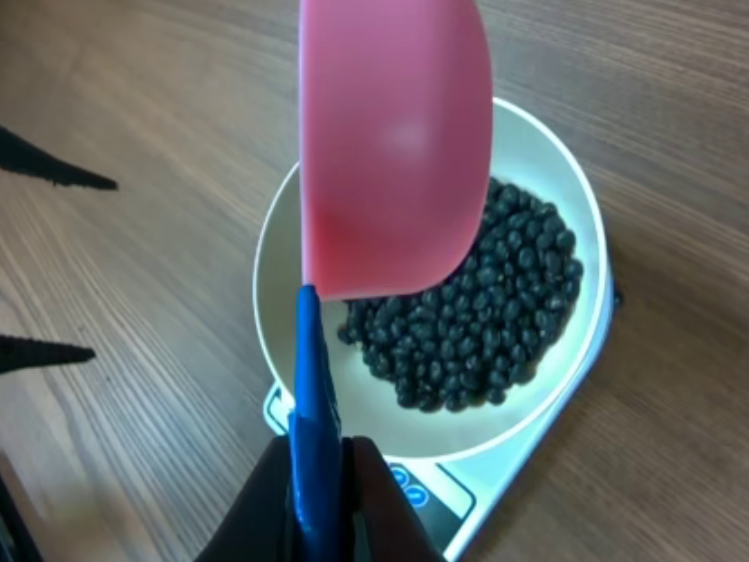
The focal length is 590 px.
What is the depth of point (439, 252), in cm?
12.3
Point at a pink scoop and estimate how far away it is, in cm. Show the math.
Position in the image: (394, 46)
Opposite edges: (300, 123), (491, 123)
Apparent size = 491 - 300 = 191 px
Actual size: about 4.0 cm
Distance = focal length * actual size / apparent size = 590 * 4.0 / 191 = 12.4 cm
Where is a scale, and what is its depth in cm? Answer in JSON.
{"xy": [453, 488], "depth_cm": 30.7}
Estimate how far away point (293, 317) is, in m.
0.313
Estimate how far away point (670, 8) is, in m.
0.318
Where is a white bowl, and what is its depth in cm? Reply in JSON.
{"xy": [443, 434], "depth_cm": 26.9}
